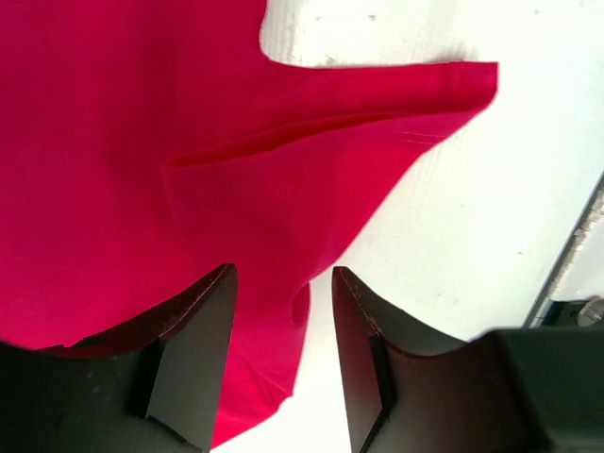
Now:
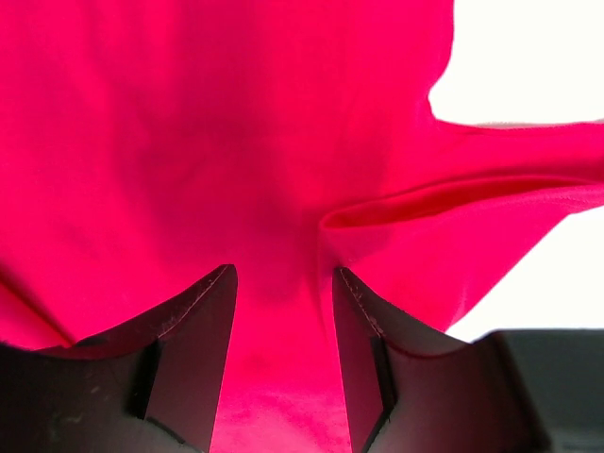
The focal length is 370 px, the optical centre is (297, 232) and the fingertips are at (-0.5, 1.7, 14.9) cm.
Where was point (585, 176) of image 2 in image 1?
[429, 111]
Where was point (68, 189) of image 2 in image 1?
out of view
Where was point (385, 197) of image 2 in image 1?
[228, 141]
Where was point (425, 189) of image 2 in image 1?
[270, 131]
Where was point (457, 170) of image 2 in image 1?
[300, 111]
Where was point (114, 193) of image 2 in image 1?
out of view
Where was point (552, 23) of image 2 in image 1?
out of view
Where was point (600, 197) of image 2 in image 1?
[446, 129]
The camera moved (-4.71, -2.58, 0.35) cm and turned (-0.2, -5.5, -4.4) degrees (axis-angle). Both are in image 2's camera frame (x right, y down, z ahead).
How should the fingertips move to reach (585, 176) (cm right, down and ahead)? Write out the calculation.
Match in image 1: (429, 111)
Lens distortion: small
Without the rotation = (429, 111) rotated by (0.2, 5.5, 4.4) degrees = (480, 117)
Shift in x = 480 - 585 = -105 px
Pixels from centre = 480 - 297 = 183 px
Depth = (focal length * move right - pixels from centre * move ahead) / shift = (370 * (-4.71) - 183 * 0.35) / (-105) = (-1742.7 - 64.05) / (-105) = -1806.75 / (-105) = 17.2 cm
Right of the camera: about 13.6 cm
Down from the camera: about -2.6 cm
From the fingertips = (right, down, depth) - fingertips = (13.6, -2.6, 17.2) - (-0.5, 1.7, 14.9) = (14.1, -4.3, 2.3) cm
Would closing now pinch that exact spot? no
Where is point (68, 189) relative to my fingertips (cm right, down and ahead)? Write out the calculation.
Match in image 1: out of view, so can't triangulate
Depth by eye: about 13.6 cm
Right of the camera = (x - centre x) * depth / focal length = (68 - 297) * 13.6 / 370 = -8.4 cm
Down from the camera = (y - centre y) * depth / focal length = (189 - 232) * 13.6 / 370 = -1.6 cm
From the fingertips = (right, down, depth) - fingertips = (-8.4, -1.6, 13.6) - (-0.5, 1.7, 14.9) = (-7.9, -3.3, -1.3) cm
Would closing now pinch that exact spot? no
